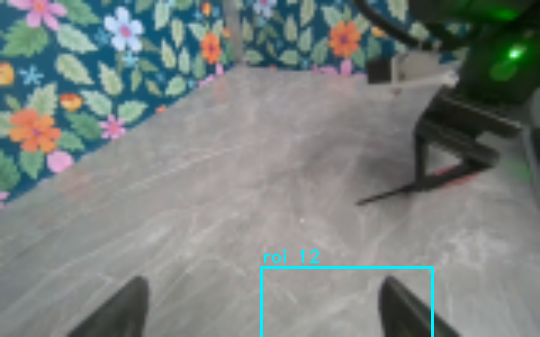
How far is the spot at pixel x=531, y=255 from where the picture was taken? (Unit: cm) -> Depth: 24.1 centimetres.
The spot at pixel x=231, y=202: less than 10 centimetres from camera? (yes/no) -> No.
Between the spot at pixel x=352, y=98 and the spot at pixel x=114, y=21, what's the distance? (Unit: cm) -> Somewhere around 54.3 centimetres.
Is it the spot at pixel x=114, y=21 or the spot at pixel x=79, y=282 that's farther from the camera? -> It would be the spot at pixel x=114, y=21.
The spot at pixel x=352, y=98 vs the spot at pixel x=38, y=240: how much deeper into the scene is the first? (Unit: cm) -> Roughly 19.4 centimetres.
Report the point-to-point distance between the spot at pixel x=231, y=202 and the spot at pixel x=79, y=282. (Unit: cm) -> Looks like 19.7 centimetres.
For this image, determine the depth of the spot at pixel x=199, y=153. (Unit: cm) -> 44.6 centimetres from the camera.
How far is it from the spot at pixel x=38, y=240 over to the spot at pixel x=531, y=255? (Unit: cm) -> The distance is about 59.9 centimetres.
